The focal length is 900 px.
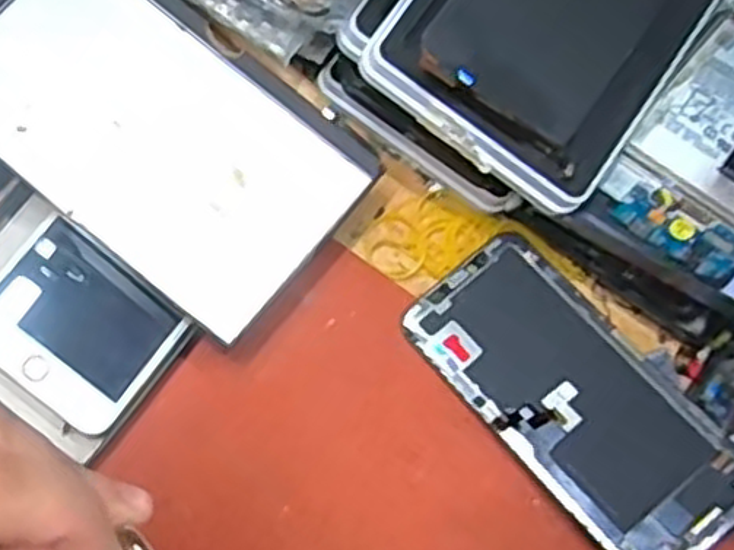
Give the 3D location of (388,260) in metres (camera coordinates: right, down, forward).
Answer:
(0.008, -0.006, 0.402)

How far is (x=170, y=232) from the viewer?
0.36 meters

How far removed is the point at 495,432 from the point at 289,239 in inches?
4.49

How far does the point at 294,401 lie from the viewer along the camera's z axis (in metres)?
0.37

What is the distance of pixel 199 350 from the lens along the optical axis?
366mm

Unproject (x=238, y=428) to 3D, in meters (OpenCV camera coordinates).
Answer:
(-0.053, 0.062, 0.364)

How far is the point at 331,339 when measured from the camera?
0.38 metres

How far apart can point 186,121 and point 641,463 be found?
0.23 m

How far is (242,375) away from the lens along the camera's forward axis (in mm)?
370

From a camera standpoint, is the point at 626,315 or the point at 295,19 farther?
the point at 626,315

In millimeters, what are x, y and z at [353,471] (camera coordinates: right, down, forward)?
(-7, 79, 370)

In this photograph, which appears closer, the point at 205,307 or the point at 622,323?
the point at 205,307

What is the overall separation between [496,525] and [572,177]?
14.0 cm

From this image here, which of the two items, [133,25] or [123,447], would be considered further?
[133,25]

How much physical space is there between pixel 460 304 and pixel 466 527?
0.09 meters

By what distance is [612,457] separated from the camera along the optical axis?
0.38 meters

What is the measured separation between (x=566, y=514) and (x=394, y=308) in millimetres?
104

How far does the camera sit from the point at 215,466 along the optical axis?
35.8 cm

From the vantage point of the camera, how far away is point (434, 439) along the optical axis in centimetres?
38.1

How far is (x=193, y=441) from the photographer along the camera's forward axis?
35.9cm

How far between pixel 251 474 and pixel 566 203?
0.16 metres
